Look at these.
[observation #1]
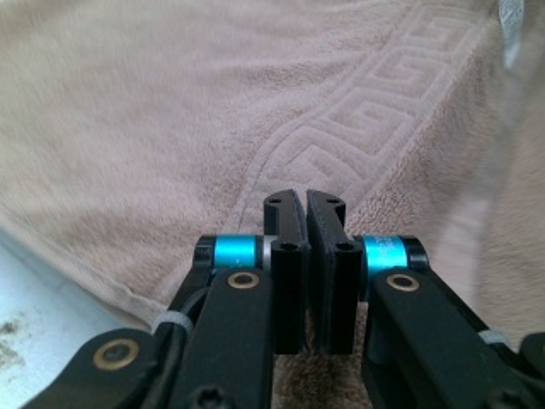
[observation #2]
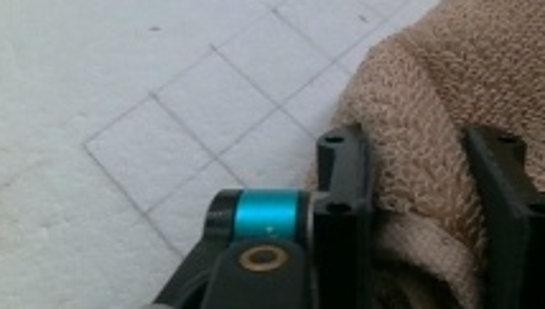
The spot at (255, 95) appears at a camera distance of 138 mm.
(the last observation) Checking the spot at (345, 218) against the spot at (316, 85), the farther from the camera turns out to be the spot at (316, 85).
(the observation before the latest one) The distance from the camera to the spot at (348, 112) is 206 mm.
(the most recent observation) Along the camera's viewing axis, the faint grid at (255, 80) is 141 mm out.
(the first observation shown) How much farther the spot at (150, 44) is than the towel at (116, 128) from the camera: 38 mm.
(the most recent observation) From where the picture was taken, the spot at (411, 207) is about 93 mm away.
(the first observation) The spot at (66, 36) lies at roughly 239 mm from the camera.
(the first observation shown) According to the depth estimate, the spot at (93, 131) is 201 mm from the camera.
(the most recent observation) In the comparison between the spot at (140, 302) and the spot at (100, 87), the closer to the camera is the spot at (140, 302).
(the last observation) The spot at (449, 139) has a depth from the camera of 103 mm.
